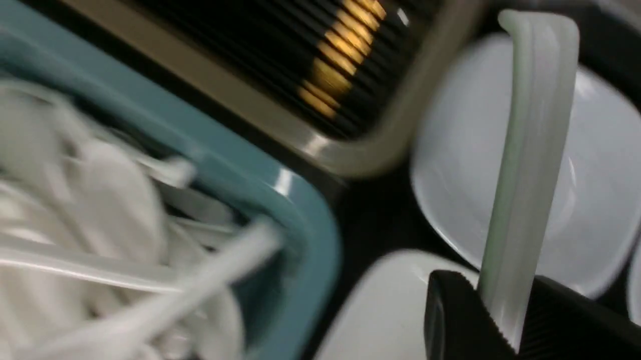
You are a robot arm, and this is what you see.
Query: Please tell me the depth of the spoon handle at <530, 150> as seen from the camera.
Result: Roughly 10.0 centimetres.
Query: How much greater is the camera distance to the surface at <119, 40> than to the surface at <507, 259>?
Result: Roughly 10.9 centimetres.
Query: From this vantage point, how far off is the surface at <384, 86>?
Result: Roughly 27.7 centimetres.
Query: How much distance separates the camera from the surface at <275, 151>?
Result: Roughly 20.6 centimetres.
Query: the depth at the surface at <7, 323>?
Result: Roughly 20.7 centimetres.
